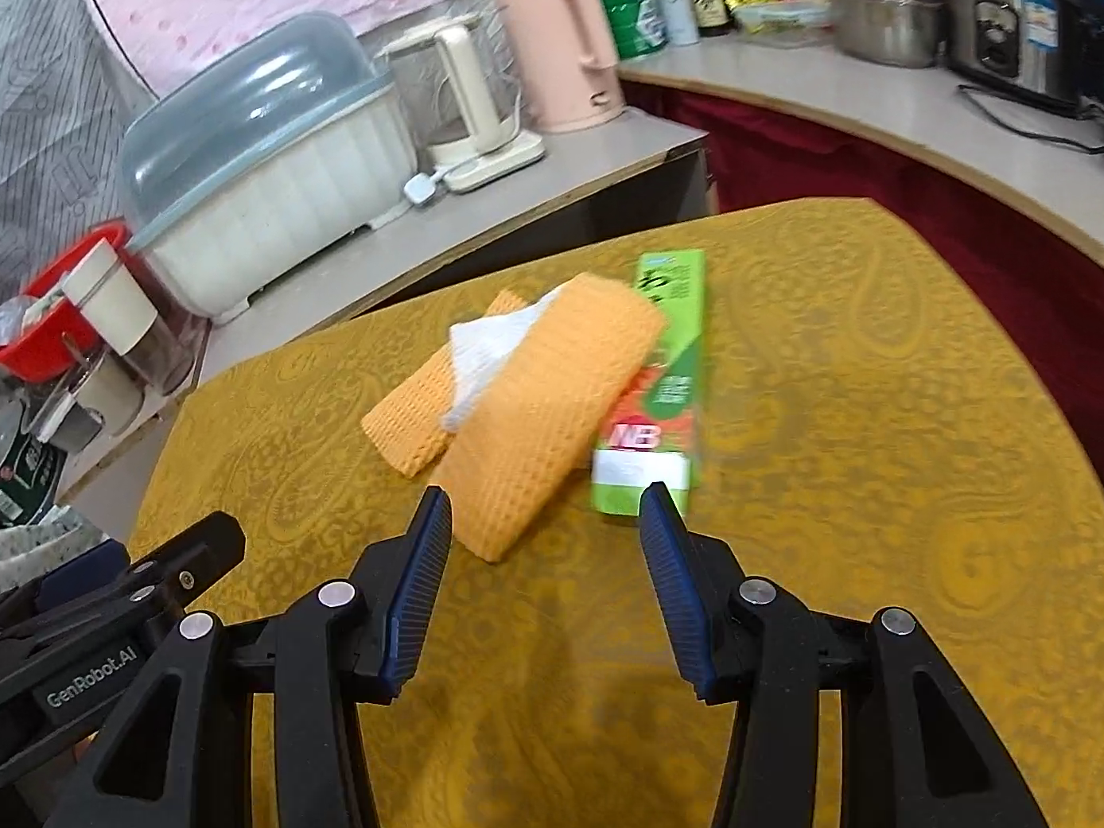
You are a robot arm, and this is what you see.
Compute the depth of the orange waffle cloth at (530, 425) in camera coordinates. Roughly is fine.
The orange waffle cloth at (530, 425) sits about 218 millimeters away.
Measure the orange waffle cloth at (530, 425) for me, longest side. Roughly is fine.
I'd put the orange waffle cloth at (530, 425) at 141 millimeters.
